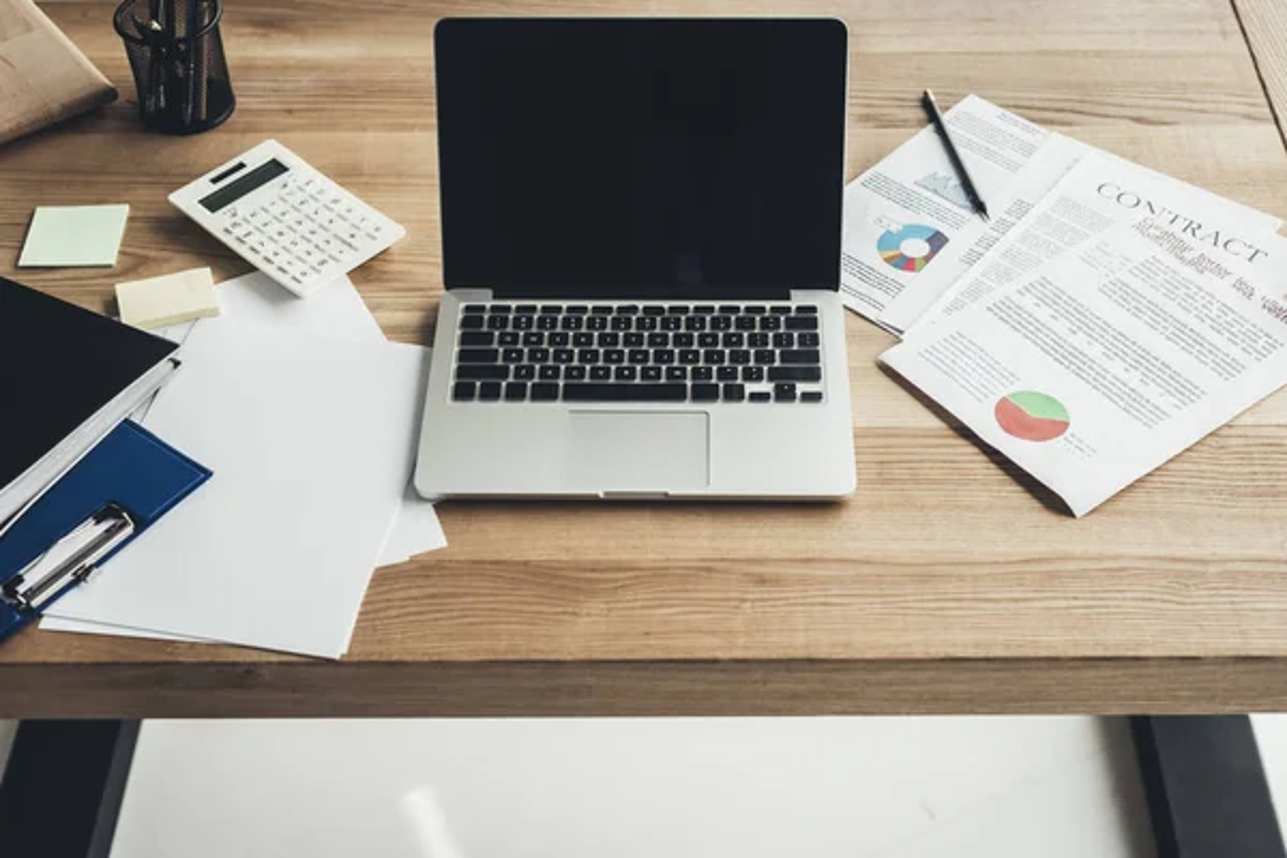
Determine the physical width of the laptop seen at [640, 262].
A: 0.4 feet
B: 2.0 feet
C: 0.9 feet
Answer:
C: 0.9 feet
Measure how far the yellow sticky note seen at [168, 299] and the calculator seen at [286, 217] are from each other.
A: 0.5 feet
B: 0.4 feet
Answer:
B: 0.4 feet
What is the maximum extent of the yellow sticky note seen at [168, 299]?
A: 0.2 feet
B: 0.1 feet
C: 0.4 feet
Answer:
A: 0.2 feet
